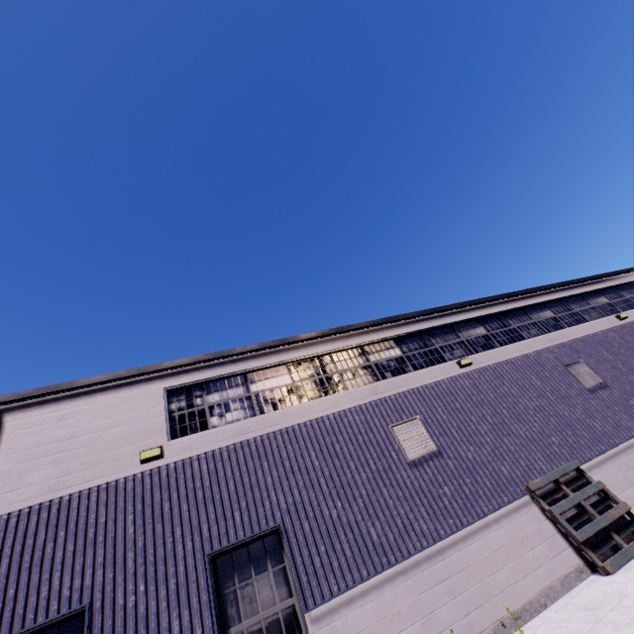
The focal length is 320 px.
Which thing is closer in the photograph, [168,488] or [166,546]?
[166,546]

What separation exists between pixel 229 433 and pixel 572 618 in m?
7.45

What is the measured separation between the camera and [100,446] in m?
7.23

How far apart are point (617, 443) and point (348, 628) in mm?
9300

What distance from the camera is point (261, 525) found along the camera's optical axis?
668 cm

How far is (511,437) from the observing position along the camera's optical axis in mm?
9000

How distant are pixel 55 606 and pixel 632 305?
22114mm

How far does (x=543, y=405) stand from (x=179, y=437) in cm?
1067

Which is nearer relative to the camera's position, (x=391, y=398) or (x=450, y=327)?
(x=391, y=398)

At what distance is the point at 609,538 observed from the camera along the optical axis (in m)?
7.17

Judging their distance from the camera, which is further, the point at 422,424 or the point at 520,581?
the point at 422,424

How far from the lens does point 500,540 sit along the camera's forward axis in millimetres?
7180

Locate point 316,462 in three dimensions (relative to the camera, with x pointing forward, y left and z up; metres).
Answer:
(7.72, 0.01, -3.54)

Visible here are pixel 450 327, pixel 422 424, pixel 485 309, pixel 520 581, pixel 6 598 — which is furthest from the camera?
pixel 485 309

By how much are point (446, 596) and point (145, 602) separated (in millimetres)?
5711

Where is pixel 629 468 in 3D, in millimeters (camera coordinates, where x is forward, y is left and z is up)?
(8906, -8781, -4244)

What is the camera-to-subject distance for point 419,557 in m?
6.73

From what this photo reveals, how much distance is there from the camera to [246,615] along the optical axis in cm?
583

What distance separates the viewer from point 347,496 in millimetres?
7305

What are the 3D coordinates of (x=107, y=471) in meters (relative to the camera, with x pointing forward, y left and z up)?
(6.92, 4.57, -3.36)

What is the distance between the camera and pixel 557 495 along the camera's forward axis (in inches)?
312

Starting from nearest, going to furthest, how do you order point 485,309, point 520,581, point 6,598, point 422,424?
point 6,598, point 520,581, point 422,424, point 485,309

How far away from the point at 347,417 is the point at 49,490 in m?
6.73
